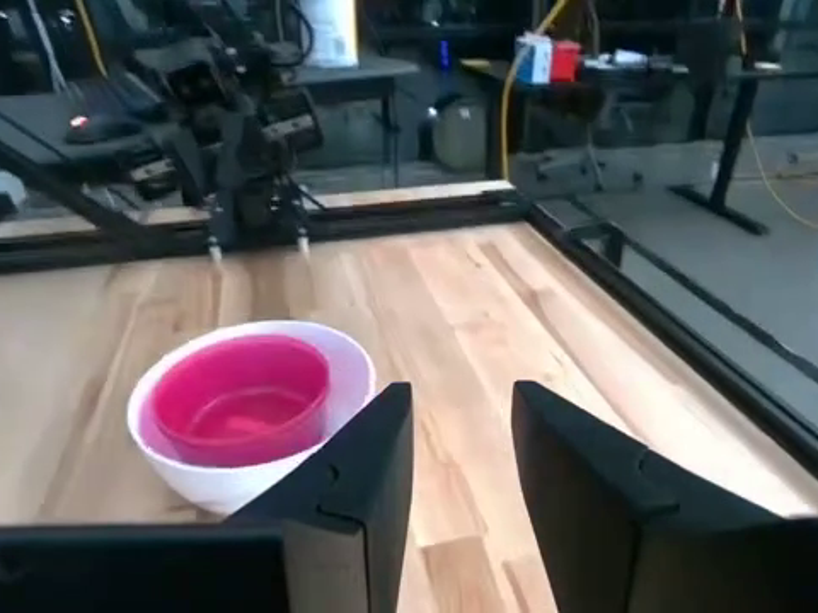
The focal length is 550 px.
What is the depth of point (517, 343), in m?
0.524
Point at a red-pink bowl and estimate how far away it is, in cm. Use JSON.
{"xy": [239, 409], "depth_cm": 43.1}
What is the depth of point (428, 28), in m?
3.716
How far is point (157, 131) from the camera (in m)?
0.493
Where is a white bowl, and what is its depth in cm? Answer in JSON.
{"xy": [220, 491], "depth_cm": 32.5}
